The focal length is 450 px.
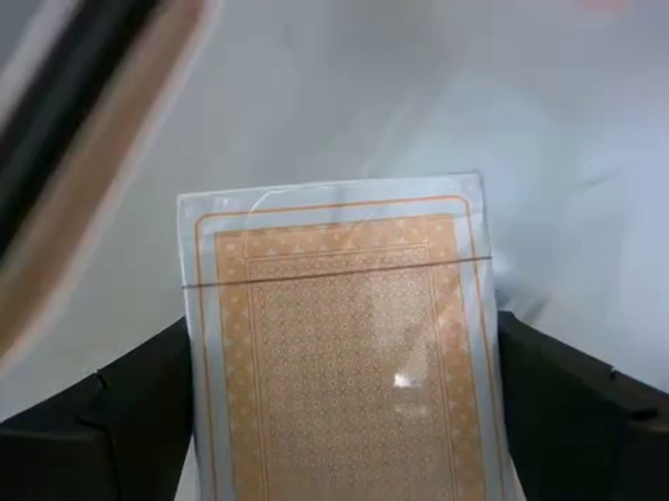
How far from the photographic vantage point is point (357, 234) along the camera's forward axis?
9.0cm

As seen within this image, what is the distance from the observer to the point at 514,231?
17.4 centimetres

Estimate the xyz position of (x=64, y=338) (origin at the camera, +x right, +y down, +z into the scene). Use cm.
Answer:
(-11.1, 3.6, 17.6)

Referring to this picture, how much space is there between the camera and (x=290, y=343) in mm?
88

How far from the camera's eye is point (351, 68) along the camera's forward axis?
0.573 feet

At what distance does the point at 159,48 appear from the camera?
178mm

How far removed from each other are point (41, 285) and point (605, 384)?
0.194 metres

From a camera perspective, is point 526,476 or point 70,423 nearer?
point 70,423

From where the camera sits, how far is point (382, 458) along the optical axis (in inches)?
3.54

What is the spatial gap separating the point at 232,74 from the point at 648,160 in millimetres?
162

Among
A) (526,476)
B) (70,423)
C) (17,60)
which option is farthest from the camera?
(17,60)

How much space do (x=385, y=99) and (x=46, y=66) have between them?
0.130m

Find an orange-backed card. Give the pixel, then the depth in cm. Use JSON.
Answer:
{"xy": [343, 347], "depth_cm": 8.9}

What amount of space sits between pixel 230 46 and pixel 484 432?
0.162 m

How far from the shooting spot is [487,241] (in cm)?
9.3

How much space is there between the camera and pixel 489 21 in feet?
0.587

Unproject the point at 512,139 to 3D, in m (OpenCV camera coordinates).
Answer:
(0.065, -0.041, 0.174)

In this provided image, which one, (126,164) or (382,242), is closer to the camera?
(382,242)
